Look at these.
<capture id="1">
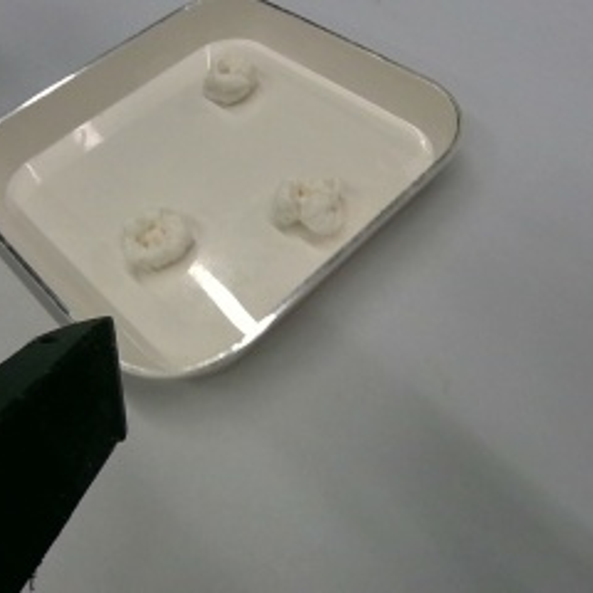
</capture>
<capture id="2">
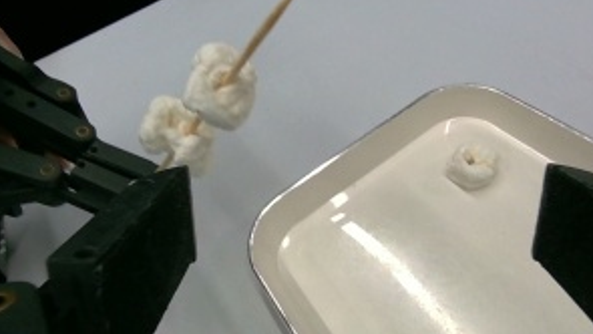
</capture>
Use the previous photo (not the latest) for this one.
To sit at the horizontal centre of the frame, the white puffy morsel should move right.
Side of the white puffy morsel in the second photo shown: right.
